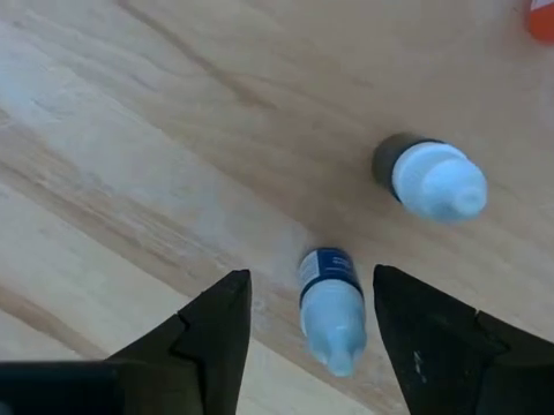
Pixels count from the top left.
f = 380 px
Quick one: depth of the blue bottle @ column 331, row 308 in cm? Roughly is fine.
9
Is the spot at column 324, row 266 or the spot at column 30, row 354 the nearer one?
spot at column 324, row 266
distance camera the spot at column 177, row 218
Give it in cm. Roughly is fine.
13
Can you tell if the spot at column 441, row 374 is closer to the camera than the spot at column 297, row 280?
yes
What's the camera's distance to the spot at column 311, row 258 in cm? Roughly is fine.
12
Estimate the camera's range to the spot at column 500, row 265. Give it in cm. Roughly is fine.
12
